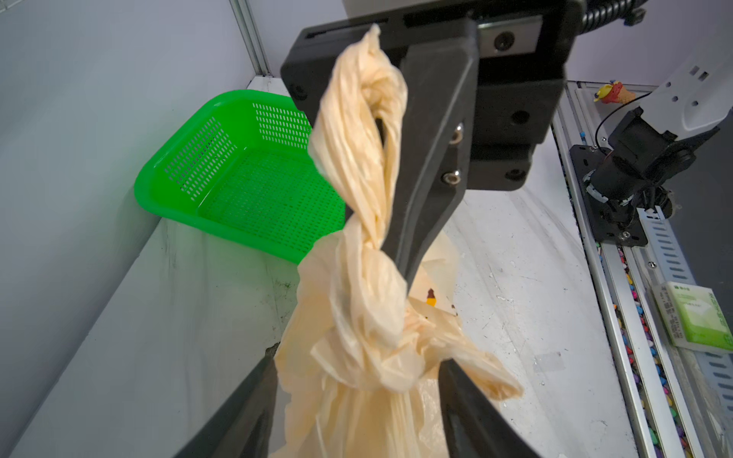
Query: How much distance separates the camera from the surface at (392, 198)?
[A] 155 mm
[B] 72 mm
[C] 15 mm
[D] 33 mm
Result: B
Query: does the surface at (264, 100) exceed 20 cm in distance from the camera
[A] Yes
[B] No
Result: A
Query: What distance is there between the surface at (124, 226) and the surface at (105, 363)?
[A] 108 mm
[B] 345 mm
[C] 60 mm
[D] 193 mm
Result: D
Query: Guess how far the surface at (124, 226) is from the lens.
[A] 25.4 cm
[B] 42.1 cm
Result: B
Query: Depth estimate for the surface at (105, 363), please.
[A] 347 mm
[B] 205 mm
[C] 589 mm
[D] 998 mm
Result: A
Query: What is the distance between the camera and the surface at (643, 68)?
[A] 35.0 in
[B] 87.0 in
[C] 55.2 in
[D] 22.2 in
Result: D
